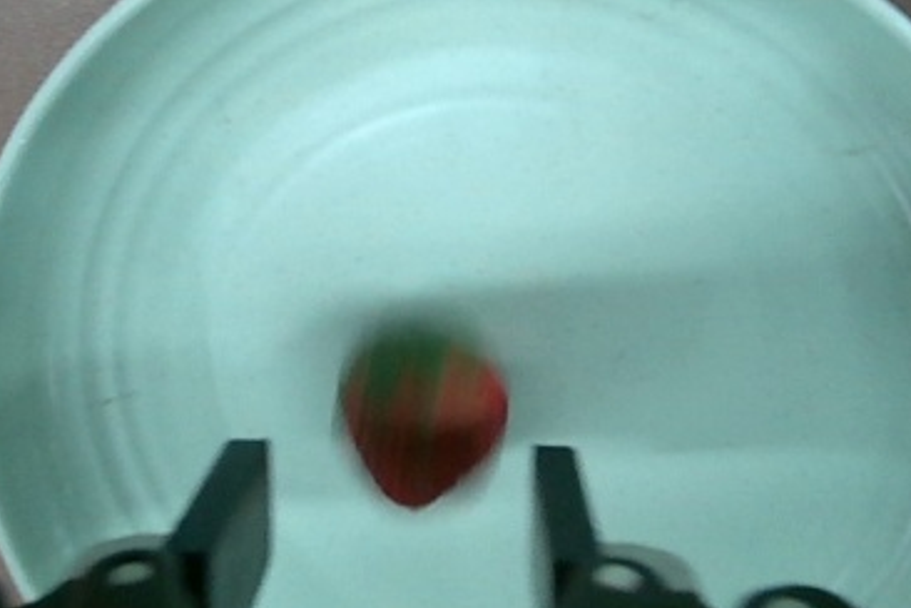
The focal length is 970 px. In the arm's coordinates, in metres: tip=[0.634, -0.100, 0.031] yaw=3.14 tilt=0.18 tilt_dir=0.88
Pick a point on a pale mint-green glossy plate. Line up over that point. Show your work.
Pale mint-green glossy plate: at (581, 113)
Spot straight below the gripper: (412, 483)
Offset right in the picture ≈ 0.031 m
Offset up in the picture ≈ 0.068 m
Picture right, in the arm's axes = (cos(yaw), sin(yaw)) = (cos(3.14), sin(3.14)) = (-1.000, 0.002)
Picture up, in the arm's axes = (-sin(yaw), cos(yaw)) = (-0.002, -1.000)
Move = offset right * picture right + offset up * picture up = 0.031 * (-1.000, 0.002) + 0.068 * (-0.002, -1.000) = (-0.031, -0.068) m
Target = tip + move = (0.634, -0.100) + (-0.031, -0.068) = (0.603, -0.168) m
Length of the move = sqrt((-0.031)^2 + (-0.068)^2) = 0.075 m
Already lined up (within 0.02 m)? 0.075 >= 0.02, so no
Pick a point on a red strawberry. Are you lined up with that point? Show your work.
Red strawberry: at (419, 394)
Spot straight below the gripper: (412, 483)
Offset right in the picture ≈ 0.000 m
Offset up in the picture ≈ 0.015 m
Picture right, in the arm's axes = (cos(yaw), sin(yaw)) = (cos(3.14), sin(3.14)) = (-1.000, 0.002)
Picture up, in the arm's axes = (-sin(yaw), cos(yaw)) = (-0.002, -1.000)
Move = offset right * picture right + offset up * picture up = 0.000 * (-1.000, 0.002) + 0.015 * (-0.002, -1.000) = (0.000, -0.015) m
Target = tip + move = (0.634, -0.100) + (0.000, -0.015) = (0.634, -0.115) m
Length of the move = sqrt(0.000^2 + (-0.015)^2) = 0.015 m
Lined up (within 0.02 m)? 0.015 < 0.02, so yes
